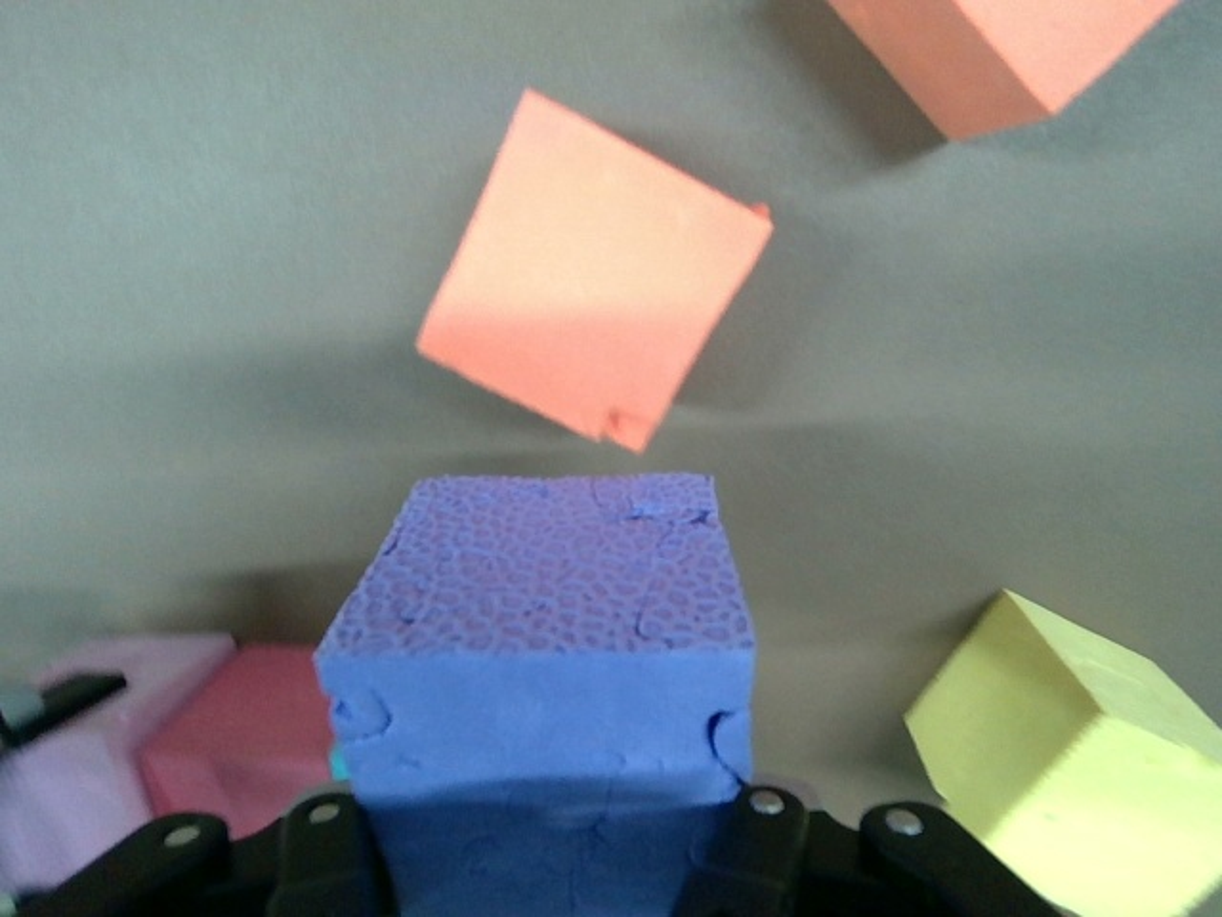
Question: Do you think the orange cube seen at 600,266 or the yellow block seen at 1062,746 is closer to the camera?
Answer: orange cube

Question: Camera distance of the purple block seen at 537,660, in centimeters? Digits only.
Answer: 9.9

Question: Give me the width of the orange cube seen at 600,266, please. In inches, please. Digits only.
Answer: 2.3

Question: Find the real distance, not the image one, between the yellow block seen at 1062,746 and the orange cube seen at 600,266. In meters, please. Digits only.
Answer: 0.167

